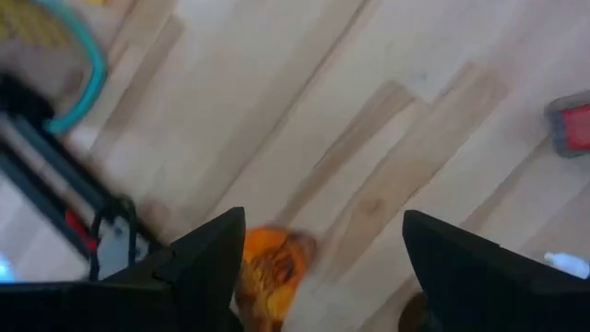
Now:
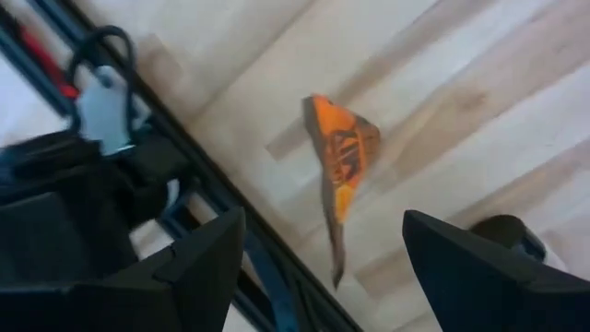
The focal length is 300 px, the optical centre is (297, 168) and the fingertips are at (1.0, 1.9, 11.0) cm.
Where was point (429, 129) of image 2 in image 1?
[351, 229]
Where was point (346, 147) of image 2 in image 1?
[281, 259]
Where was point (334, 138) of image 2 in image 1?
[265, 257]
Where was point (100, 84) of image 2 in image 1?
[114, 233]
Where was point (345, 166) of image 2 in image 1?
[280, 272]
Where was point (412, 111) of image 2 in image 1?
[336, 218]
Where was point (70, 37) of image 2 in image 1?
[93, 204]
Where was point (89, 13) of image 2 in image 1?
[107, 185]
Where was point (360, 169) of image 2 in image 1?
[298, 270]
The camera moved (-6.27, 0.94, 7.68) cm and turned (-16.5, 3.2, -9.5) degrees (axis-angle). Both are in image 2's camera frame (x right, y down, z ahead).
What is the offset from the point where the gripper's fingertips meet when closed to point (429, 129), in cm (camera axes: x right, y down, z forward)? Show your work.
Same point in image 1: (351, 229)
Lens distortion: small
Without the rotation = (351, 229) rotated by (16.5, -3.2, 9.5) degrees = (330, 148)
Disparity in x = 330 - 429 = -99 px
Pixels from centre = 330 - 297 = 33 px
Depth = (focal length * move right - pixels from centre * move ahead) / disparity = (300 * (-6.27) - 33 * 7.68) / (-99) = (-1881 - 253.44) / (-99) = -2134.44 / (-99) = 21.6 cm
Right of the camera = (x - centre x) * depth / focal length = (429 - 297) * 21.6 / 300 = 9.5 cm
Down from the camera = (y - centre y) * depth / focal length = (129 - 168) * 21.6 / 300 = -2.8 cm
From the fingertips = (right, down, depth) - fingertips = (9.5, -2.8, 21.6) - (1.0, 1.9, 11.0) = (8.5, -4.7, 10.6) cm
Between the fingers? no
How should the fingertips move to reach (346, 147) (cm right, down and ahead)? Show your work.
Same point in image 1: (281, 259)
Lens distortion: small
Without the rotation = (281, 259) rotated by (16.5, -3.2, 9.5) degrees = (258, 165)
Disparity in x = 258 - 346 = -88 px
Pixels from centre = 258 - 297 = -39 px
Depth = (focal length * move right - pixels from centre * move ahead) / disparity = (300 * (-6.27) - (-39) * 7.68) / (-88) = (-1881 - (-299.52)) / (-88) = -1581.48 / (-88) = 18.0 cm
Right of the camera = (x - centre x) * depth / focal length = (346 - 297) * 18.0 / 300 = 2.9 cm
Down from the camera = (y - centre y) * depth / focal length = (147 - 168) * 18.0 / 300 = -1.3 cm
From the fingertips = (right, down, depth) - fingertips = (2.9, -1.3, 18.0) - (1.0, 1.9, 11.0) = (1.9, -3.2, 7.0) cm
Between the fingers? no
